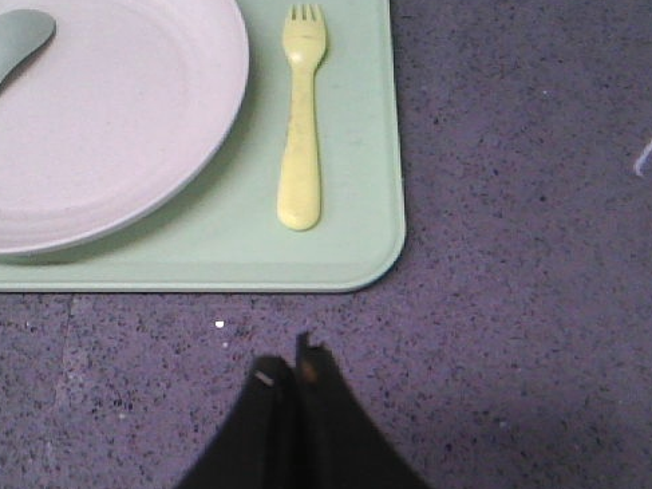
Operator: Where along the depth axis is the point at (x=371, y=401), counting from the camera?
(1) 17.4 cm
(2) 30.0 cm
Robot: 2
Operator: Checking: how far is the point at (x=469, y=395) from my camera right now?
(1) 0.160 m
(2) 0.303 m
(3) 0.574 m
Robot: 2
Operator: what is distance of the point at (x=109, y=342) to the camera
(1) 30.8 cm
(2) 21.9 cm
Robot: 1
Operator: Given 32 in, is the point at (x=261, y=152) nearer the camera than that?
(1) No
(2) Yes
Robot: 2
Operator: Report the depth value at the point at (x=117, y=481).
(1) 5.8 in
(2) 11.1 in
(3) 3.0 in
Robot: 2
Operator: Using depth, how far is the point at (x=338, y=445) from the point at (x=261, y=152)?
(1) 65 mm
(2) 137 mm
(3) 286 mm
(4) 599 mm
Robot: 3
